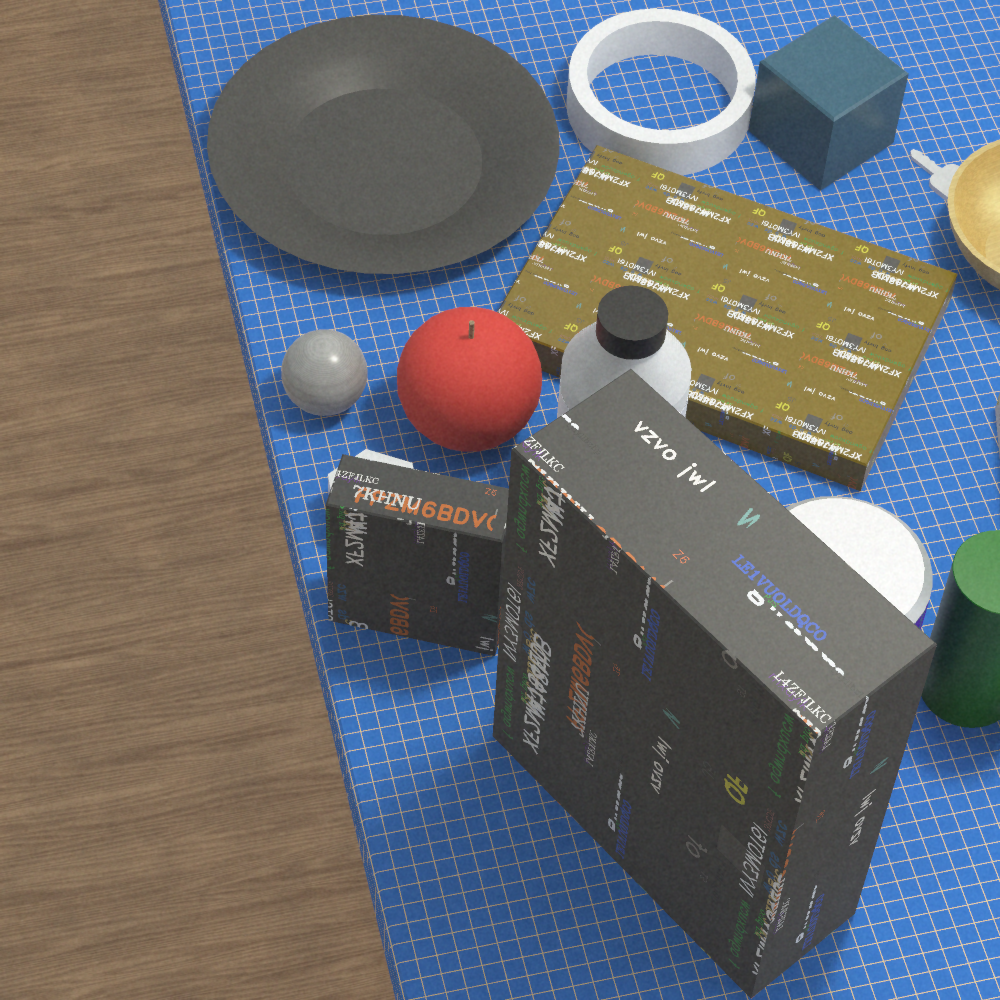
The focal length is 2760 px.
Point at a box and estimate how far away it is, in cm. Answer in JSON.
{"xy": [416, 554], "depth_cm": 115.8}
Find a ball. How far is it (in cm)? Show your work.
Location: (324, 372)
Opposite edges: (286, 353), (362, 391)
Size in the image = √((362 − 286)² + (391 − 353)²) = 85 px
Actual size ≈ 3.9 cm
Depth = focal length × actual size / size in the image = 2760 × 3.9 / 85 = 126.6 cm
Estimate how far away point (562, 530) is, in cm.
102.0
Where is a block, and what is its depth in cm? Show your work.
Location: (827, 102)
Opposite edges: (781, 156), (873, 46)
Size in the image = √((873 − 781)² + (156 − 46)²) = 143 px
Actual size ≈ 7.1 cm
Depth = focal length × actual size / size in the image = 2760 × 7.1 / 143 = 137.0 cm
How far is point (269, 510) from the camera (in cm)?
239.2
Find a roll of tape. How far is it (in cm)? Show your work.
Location: (667, 41)
Opposite edges: (570, 64), (750, 111)
Size in the image = √((750 − 570)² + (111 − 64)²) = 186 px
Actual size ≈ 9.4 cm
Depth = focal length × actual size / size in the image = 2760 × 9.4 / 186 = 139.5 cm
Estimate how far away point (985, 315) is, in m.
1.33
